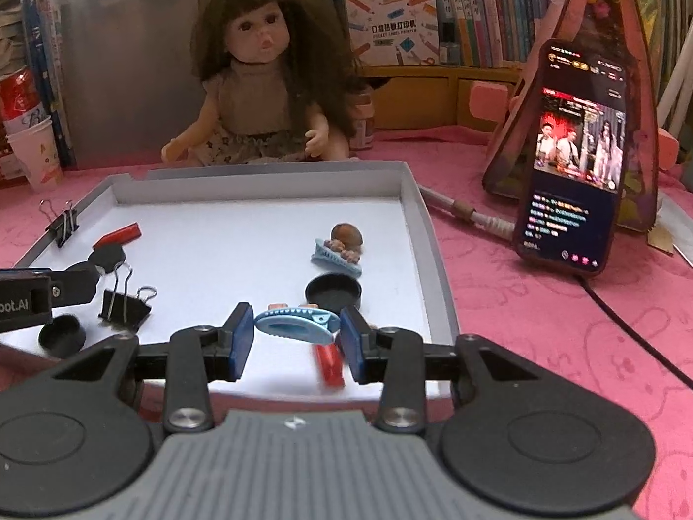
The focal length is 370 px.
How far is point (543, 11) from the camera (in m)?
0.381
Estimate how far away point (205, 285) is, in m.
0.249
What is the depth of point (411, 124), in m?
0.450
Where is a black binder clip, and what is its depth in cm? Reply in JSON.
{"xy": [126, 302], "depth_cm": 21.5}
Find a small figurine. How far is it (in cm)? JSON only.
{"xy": [342, 243], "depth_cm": 25.9}
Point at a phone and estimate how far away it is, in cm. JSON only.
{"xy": [576, 157], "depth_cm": 20.2}
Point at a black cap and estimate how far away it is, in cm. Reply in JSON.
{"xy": [332, 295], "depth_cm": 21.7}
